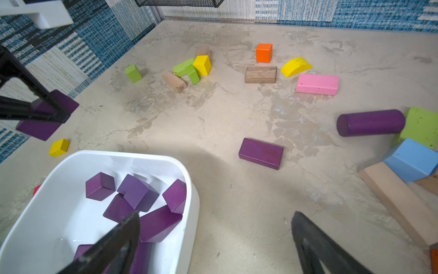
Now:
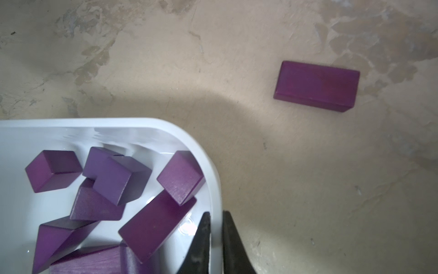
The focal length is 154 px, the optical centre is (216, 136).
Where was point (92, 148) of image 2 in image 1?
[127, 174]
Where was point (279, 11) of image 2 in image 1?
[247, 112]
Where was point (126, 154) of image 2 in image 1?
[146, 182]
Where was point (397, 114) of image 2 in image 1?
[308, 174]
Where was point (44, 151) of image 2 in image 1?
[100, 172]
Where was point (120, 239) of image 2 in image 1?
hidden
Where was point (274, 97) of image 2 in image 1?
[239, 157]
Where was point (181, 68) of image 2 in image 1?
[190, 135]
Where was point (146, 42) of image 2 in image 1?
[174, 119]
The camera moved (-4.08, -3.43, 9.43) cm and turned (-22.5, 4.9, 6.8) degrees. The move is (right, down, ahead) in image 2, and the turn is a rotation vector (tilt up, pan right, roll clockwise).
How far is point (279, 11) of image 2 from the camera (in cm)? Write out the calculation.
In image 1: (247, 112)
Lens distortion: small, but non-square pixels can throw off triangulation
Estimated depth ~ 15.7 cm
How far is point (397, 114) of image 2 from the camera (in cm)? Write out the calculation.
In image 1: (308, 174)
Lens distortion: small
Without the rotation = (308, 174) rotated by (22.5, -4.9, -6.8) degrees = (291, 103)
Shift in x = 291 - 397 = -106 px
Pixels from centre = 291 - 216 = 75 px
Depth = (focal length * move right - pixels from centre * move ahead) / shift = (154 * (-4.08) - 75 * 9.43) / (-106) = (-628.32 - 707.25) / (-106) = -1335.57 / (-106) = 12.6 cm
